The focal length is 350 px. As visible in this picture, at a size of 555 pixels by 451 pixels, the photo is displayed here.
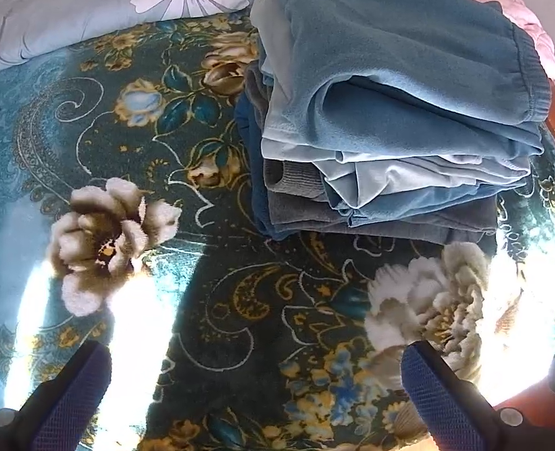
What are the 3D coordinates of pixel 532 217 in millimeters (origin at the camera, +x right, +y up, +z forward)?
(379, 17, 410)

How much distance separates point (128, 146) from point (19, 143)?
184 millimetres

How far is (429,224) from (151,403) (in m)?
0.332

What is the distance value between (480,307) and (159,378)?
1.229 ft

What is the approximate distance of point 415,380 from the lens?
3.85 inches

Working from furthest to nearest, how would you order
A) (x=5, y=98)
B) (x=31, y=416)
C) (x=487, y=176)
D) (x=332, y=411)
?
1. (x=5, y=98)
2. (x=332, y=411)
3. (x=487, y=176)
4. (x=31, y=416)

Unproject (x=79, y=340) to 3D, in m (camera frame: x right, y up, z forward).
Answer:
(-0.206, -0.119, 0.303)

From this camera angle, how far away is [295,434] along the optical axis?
0.299 meters

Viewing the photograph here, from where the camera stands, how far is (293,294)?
1.137ft

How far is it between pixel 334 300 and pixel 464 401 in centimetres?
27.6

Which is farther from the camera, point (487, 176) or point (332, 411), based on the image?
point (332, 411)

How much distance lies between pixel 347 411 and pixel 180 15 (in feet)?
1.963

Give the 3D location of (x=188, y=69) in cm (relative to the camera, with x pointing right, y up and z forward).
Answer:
(-12.3, 22.4, 44.6)

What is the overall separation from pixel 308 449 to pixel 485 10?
1.460ft

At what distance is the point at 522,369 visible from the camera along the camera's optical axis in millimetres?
339

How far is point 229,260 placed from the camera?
35.2 cm

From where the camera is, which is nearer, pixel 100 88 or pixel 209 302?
pixel 209 302

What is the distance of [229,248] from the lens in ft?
1.167

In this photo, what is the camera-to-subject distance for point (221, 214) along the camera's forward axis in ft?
1.209

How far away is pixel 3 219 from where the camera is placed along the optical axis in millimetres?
342

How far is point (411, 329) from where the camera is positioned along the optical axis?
0.345 metres

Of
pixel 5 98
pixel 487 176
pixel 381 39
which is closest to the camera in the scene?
pixel 381 39

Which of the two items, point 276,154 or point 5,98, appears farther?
point 5,98
